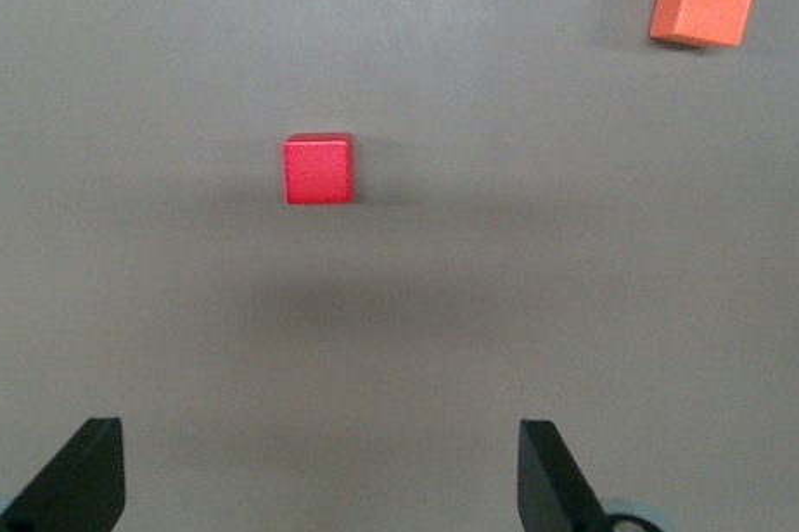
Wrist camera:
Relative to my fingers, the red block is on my left.
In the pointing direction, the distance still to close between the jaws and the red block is 340 millimetres.
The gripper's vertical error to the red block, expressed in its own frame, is 41 millimetres up.
